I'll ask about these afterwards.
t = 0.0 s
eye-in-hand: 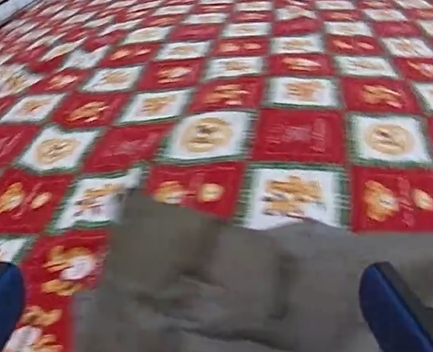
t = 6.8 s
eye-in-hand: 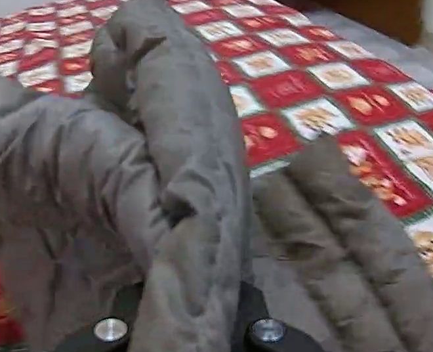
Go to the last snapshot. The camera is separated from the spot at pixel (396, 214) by 377 millimetres.
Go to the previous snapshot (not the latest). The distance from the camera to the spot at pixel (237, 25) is 718 millimetres.
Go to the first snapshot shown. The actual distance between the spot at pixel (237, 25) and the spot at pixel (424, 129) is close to 444 millimetres.
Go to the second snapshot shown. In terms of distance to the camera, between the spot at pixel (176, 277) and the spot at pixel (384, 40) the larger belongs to the spot at pixel (384, 40).
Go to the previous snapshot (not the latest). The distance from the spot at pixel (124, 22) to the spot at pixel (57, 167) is 531 millimetres.
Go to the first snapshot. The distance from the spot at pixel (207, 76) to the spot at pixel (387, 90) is 244 millimetres.
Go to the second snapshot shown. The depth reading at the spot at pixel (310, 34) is 748 millimetres.
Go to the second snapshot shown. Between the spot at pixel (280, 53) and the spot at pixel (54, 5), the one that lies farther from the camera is the spot at pixel (54, 5).
